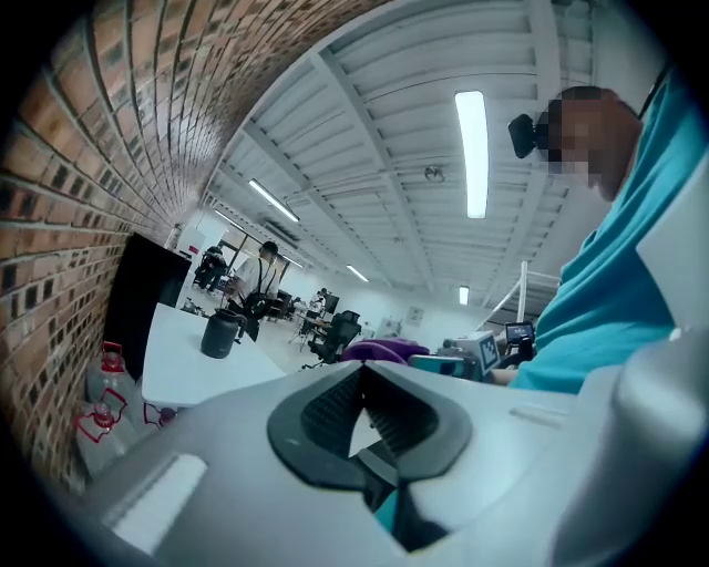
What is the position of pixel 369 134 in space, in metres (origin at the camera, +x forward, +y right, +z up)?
(1.321, 0.118, 1.420)

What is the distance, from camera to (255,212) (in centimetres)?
427.2

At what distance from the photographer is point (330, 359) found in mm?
2244

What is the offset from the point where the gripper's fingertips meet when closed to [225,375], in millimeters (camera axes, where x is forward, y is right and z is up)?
(362, -491, -298)

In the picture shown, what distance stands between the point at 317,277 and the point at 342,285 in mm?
875

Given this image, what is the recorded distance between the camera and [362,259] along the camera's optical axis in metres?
4.628

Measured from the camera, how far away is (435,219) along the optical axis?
2.366m

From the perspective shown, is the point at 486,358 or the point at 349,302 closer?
the point at 486,358

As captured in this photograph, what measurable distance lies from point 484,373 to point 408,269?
4306mm

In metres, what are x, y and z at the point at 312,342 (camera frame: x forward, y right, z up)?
(2.381, -0.662, -0.934)

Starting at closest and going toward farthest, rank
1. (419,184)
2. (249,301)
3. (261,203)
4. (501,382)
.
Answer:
(501,382)
(249,301)
(419,184)
(261,203)

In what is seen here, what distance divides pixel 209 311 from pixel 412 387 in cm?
416.3

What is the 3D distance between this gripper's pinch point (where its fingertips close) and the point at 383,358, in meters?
0.129

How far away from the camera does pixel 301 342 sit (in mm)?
3959

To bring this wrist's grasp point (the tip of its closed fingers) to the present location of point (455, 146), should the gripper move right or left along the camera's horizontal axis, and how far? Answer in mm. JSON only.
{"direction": "right", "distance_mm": 978}

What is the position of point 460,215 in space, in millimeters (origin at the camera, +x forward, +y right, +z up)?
(2078, 1463, 928)

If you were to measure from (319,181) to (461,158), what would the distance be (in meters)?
2.092

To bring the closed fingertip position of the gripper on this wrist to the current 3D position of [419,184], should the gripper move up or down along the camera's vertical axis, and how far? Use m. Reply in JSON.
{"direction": "up", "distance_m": 1.290}

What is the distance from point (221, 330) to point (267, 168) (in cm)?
316.4

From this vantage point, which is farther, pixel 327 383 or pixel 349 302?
pixel 349 302

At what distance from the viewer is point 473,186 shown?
1.155 metres

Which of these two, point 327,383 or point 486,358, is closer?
point 327,383

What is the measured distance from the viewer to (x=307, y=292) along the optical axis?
4893mm

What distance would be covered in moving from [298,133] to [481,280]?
4.419 m

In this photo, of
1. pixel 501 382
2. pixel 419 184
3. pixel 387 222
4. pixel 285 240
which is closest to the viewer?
pixel 501 382

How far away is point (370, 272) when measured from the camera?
4.963 meters

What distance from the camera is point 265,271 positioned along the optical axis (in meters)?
1.479
